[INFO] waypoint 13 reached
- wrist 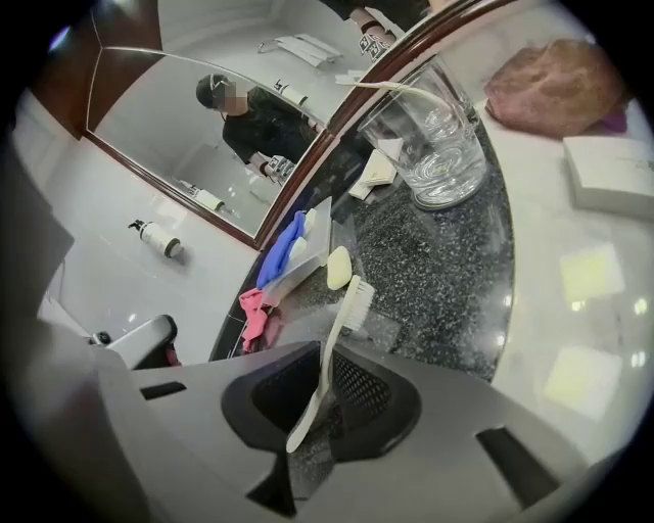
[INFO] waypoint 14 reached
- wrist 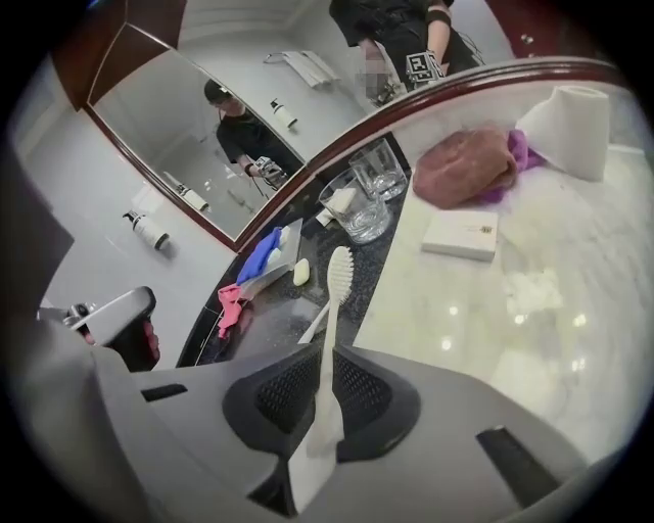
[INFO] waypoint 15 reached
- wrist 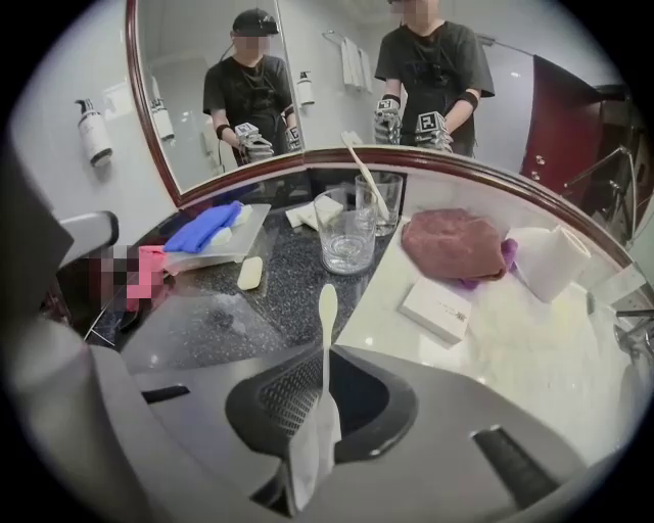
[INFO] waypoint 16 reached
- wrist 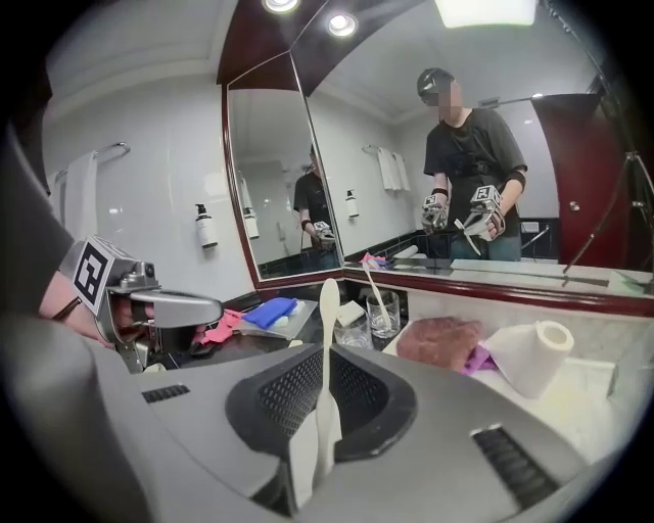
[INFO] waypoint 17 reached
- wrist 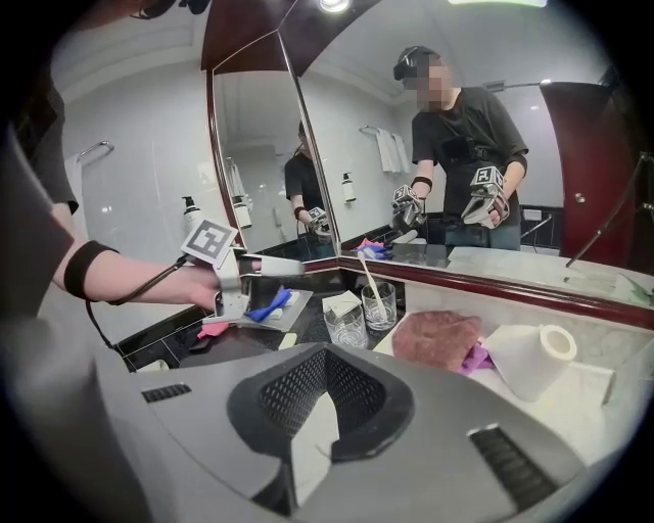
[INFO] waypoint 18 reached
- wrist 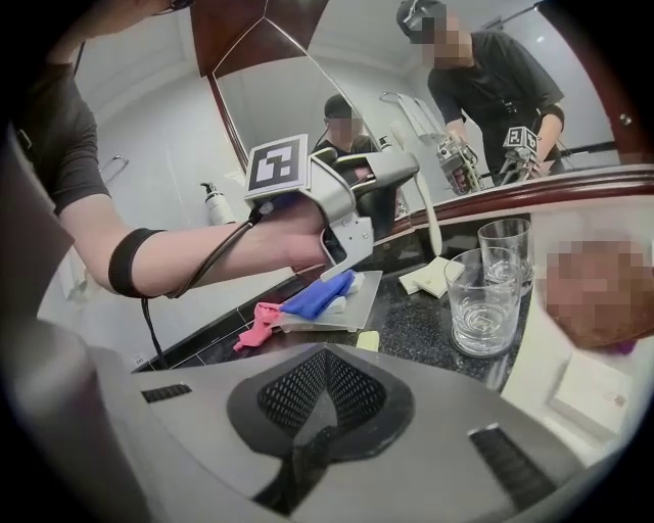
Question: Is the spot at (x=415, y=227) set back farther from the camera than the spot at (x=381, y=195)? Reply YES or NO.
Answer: YES.

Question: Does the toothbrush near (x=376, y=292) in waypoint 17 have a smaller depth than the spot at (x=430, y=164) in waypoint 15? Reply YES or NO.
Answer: NO.

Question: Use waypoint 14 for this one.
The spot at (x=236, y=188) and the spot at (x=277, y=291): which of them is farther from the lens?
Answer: The spot at (x=236, y=188).

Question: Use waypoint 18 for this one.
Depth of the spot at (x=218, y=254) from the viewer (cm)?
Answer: Around 12.9 cm.

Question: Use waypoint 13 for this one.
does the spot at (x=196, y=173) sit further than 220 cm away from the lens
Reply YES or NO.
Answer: NO.

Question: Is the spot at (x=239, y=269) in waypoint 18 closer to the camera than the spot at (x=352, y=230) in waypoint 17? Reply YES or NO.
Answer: YES.

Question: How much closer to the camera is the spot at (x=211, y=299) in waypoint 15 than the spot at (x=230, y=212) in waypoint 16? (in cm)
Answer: 34.1 cm.

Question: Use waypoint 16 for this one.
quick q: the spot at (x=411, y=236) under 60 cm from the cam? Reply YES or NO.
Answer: NO.

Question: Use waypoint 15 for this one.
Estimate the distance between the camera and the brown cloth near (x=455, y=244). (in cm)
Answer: Around 17.9 cm.

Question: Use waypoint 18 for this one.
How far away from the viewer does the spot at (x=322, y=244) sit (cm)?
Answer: Around 15.3 cm.

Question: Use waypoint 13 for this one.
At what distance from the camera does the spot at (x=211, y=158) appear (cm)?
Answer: Around 120.3 cm.

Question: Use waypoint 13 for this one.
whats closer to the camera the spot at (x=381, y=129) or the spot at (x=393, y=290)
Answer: The spot at (x=381, y=129).

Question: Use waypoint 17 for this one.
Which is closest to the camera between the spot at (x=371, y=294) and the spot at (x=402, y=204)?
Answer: The spot at (x=371, y=294).

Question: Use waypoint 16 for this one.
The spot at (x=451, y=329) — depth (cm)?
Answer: Around 24.1 cm.

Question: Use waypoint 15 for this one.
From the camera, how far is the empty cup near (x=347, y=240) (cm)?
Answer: Around 18.3 cm.

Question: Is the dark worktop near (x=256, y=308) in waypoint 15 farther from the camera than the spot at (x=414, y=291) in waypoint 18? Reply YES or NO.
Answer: NO.

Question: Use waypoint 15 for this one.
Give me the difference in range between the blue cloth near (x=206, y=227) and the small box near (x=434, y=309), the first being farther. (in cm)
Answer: Around 9.5 cm.

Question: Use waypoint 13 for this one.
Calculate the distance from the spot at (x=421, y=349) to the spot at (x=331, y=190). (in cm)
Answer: Around 36.1 cm.

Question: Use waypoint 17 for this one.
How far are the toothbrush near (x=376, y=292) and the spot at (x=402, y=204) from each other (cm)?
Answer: Around 35.6 cm.

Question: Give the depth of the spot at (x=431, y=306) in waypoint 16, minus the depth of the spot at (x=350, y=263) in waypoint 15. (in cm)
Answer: 9.9 cm.

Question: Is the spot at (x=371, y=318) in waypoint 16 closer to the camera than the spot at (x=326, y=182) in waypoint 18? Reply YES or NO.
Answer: NO.

